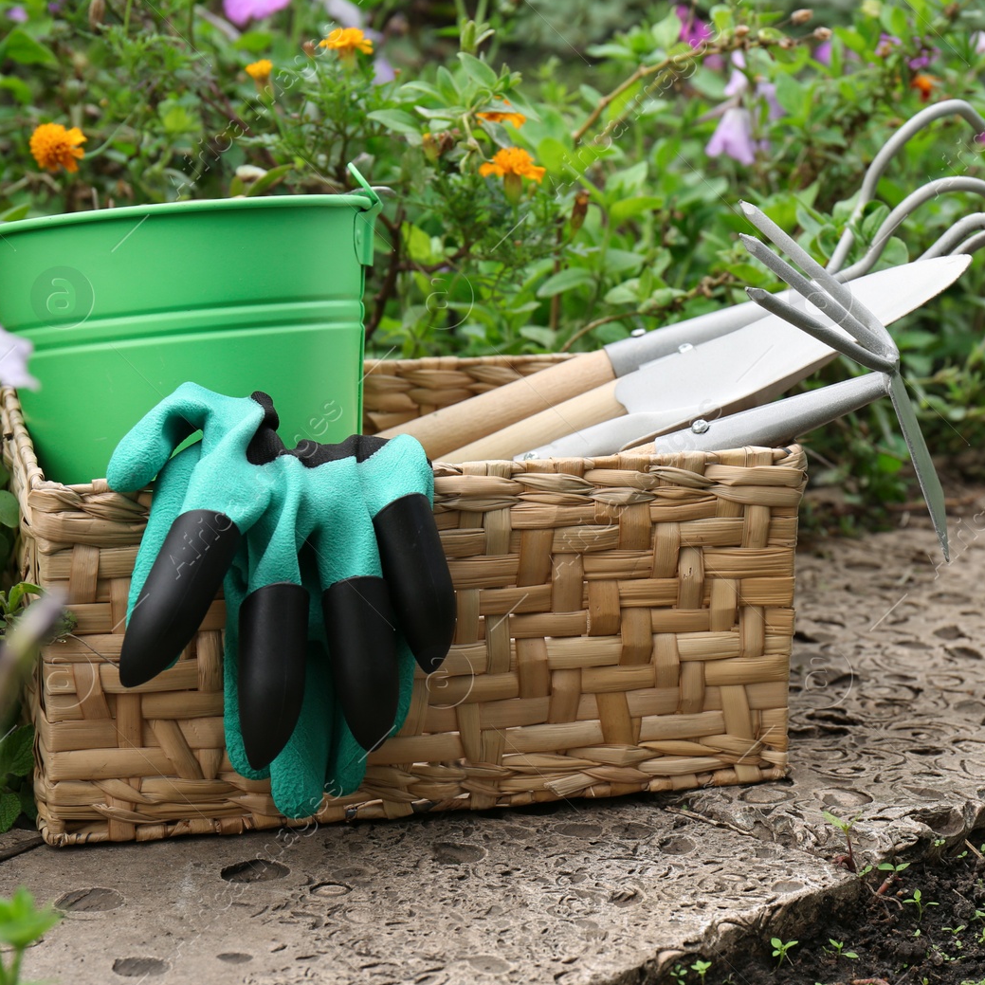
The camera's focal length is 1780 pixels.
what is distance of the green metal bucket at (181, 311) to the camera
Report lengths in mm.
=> It's about 764 millimeters away.
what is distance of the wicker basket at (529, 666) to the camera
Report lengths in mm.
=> It's about 765 millimeters away.
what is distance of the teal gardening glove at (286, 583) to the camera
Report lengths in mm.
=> It's about 689 millimeters away.
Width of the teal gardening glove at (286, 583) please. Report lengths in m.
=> 0.134 meters, roughly.
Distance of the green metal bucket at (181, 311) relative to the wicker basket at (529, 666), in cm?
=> The distance is about 21.3 centimeters.
